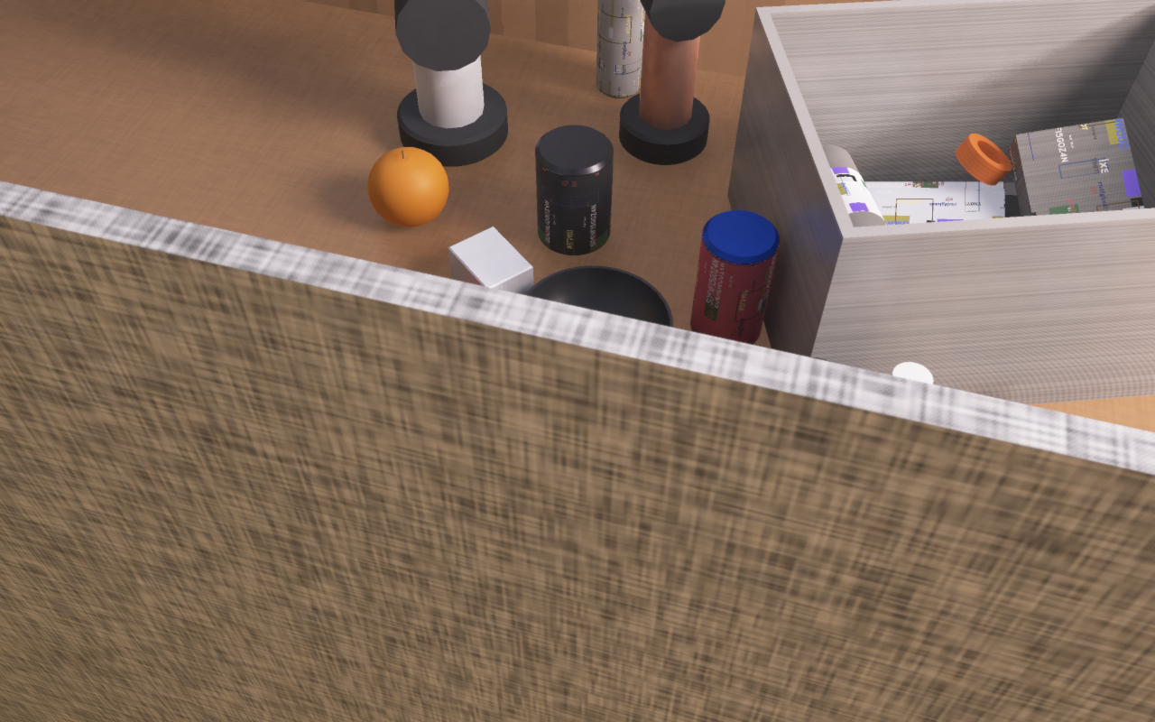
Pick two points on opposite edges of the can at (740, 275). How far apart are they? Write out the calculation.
Real span: about 6.4 cm
Opposite edges: (697, 266), (771, 282)
Apparent span = sqrt((771 - 697)^2 + (282 - 266)^2) = 76 px
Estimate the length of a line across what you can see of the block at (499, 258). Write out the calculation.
Real span: about 8.1 cm
Opposite edges: (448, 247), (530, 265)
Apparent span = sqrt((530 - 448)^2 + (265 - 247)^2) = 84 px
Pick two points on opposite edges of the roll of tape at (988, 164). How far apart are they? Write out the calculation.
Real span: about 5.0 cm
Opposite edges: (964, 140), (1002, 178)
Apparent span = sqrt((1002 - 964)^2 + (178 - 140)^2) = 54 px
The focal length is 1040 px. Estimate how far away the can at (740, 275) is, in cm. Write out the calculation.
Distance = focal length * real span / apparent span = 1040 * 6.4 / 76 = 87.6 cm
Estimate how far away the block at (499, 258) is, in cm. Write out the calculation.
Distance = focal length * real span / apparent span = 1040 * 8.1 / 84 = 100.3 cm
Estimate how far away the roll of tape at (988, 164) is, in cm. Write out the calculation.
Distance = focal length * real span / apparent span = 1040 * 5.0 / 54 = 96.3 cm
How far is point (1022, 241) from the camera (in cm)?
76.1
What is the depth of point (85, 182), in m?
1.108
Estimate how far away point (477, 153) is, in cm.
112.0
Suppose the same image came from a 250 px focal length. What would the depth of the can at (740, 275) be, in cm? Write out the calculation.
Distance = focal length * real span / apparent span = 250 * 6.4 / 76 = 21.1 cm
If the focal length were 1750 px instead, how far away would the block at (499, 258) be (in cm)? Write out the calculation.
Distance = focal length * real span / apparent span = 1750 * 8.1 / 84 = 168.8 cm
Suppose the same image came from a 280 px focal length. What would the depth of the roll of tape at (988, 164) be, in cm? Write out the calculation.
Distance = focal length * real span / apparent span = 280 * 5.0 / 54 = 25.9 cm
